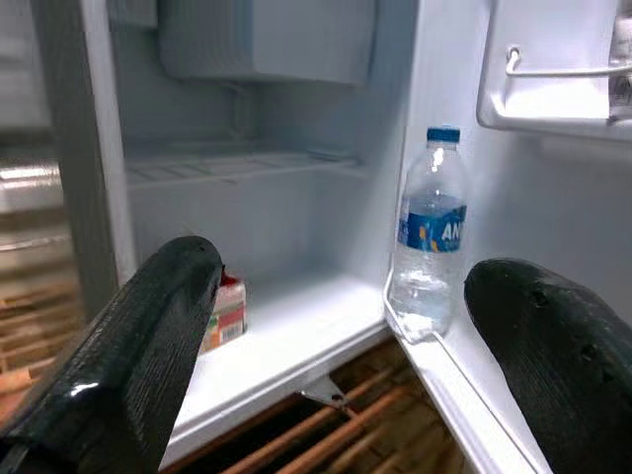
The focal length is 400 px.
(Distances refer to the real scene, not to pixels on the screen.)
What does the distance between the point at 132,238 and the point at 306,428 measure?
256mm

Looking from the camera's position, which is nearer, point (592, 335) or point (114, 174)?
point (592, 335)

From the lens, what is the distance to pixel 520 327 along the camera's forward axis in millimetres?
80

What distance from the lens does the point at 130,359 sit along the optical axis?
58 mm

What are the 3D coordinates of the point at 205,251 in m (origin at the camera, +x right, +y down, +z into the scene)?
(-0.026, 0.004, 0.093)

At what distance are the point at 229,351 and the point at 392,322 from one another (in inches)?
7.69

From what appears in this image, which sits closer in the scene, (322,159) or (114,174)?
(114,174)

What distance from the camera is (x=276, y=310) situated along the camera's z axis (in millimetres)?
510

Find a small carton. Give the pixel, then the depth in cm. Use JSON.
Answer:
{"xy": [225, 313], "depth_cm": 43.6}

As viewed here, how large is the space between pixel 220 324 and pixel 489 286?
0.382 meters

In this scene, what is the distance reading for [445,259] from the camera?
0.413 meters

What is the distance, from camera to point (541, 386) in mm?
75

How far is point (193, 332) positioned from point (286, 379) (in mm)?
353

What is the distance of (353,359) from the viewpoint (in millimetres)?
486

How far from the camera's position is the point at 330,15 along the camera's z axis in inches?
17.83

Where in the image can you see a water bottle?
(427,231)

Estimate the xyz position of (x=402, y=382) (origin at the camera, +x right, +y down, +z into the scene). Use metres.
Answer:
(0.101, 0.176, 0.466)

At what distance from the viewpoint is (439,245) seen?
40.3cm

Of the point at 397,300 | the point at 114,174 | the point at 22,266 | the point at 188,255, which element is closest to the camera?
the point at 188,255
